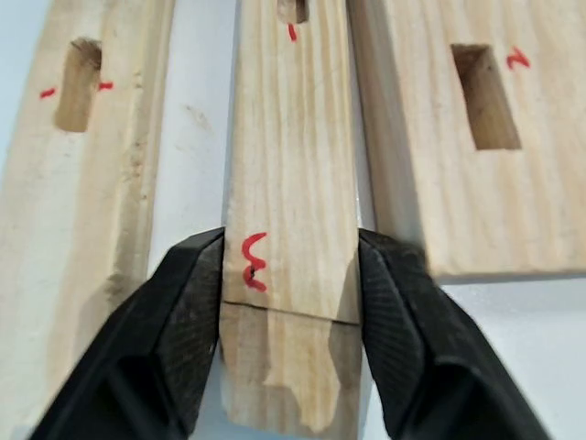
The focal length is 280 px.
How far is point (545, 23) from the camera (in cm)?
9.4
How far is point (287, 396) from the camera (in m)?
0.08
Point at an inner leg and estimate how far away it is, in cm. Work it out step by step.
Position in the image: (293, 156)
Edge pixels: (226, 220), (357, 220)
Apparent size = 357 - 226 = 131 px
True size ~ 4.1 cm
Distance from the camera = focal length * true size / apparent size = 280 * 4.1 / 131 = 8.8 cm
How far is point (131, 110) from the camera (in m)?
0.10
